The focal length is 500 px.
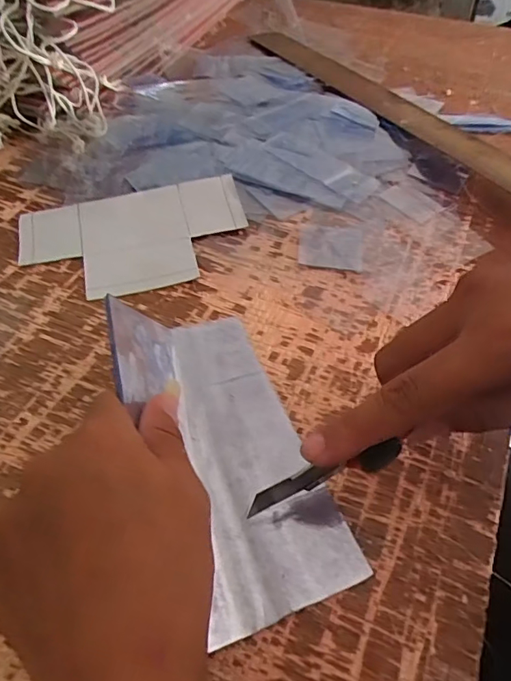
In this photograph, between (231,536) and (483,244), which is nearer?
(231,536)

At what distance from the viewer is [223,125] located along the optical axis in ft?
1.530

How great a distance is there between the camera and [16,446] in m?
0.272

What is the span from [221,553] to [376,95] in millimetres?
460

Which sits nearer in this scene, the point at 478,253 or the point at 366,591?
the point at 366,591

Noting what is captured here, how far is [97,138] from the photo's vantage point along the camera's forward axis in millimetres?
462

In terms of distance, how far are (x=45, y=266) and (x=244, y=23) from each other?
510 mm

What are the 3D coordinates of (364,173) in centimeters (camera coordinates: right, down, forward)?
(9.3, -14.2, 42.8)

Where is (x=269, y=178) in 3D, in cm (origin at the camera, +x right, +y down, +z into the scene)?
(1.2, -13.6, 42.0)

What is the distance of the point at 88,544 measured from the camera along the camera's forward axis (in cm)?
17.3

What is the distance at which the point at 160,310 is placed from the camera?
334mm

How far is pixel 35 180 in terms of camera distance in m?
0.431

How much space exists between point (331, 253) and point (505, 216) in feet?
0.504

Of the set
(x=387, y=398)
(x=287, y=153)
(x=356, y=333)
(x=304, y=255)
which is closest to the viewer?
(x=387, y=398)

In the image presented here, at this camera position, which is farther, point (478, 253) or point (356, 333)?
point (478, 253)

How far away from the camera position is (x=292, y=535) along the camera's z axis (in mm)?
240

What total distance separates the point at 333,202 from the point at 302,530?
10.42 inches

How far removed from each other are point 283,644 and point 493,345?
6.08 inches

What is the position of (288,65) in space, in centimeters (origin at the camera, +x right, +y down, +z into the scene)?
(3.7, -30.6, 56.0)

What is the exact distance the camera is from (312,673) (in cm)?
21.1

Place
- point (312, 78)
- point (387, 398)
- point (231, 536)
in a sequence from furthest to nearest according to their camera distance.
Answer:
point (312, 78)
point (231, 536)
point (387, 398)

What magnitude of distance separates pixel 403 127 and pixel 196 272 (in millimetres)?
256

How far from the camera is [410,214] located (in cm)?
40.3
